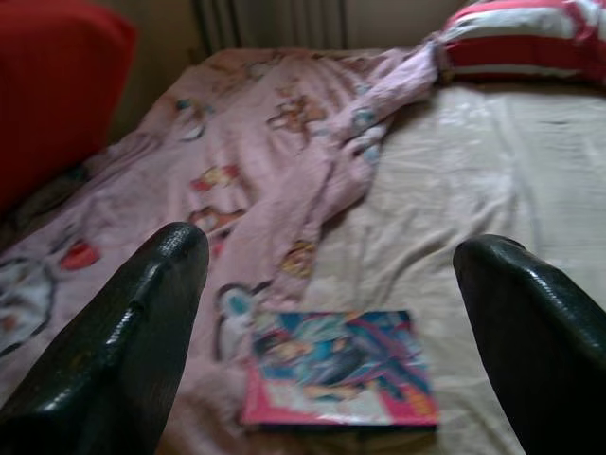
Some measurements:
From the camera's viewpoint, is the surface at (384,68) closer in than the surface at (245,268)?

No

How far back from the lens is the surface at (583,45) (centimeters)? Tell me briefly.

90.7 centimetres or so.

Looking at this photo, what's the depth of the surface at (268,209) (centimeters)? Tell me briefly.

Roughly 63.3 centimetres.

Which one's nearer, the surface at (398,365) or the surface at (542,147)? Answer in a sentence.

The surface at (398,365) is in front.

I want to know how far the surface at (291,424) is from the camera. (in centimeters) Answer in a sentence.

I'd estimate 38.8 centimetres.

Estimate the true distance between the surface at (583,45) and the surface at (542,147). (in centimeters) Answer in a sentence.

It comes to 34.2 centimetres.

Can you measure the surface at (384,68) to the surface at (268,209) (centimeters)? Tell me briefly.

Around 69.7 centimetres.

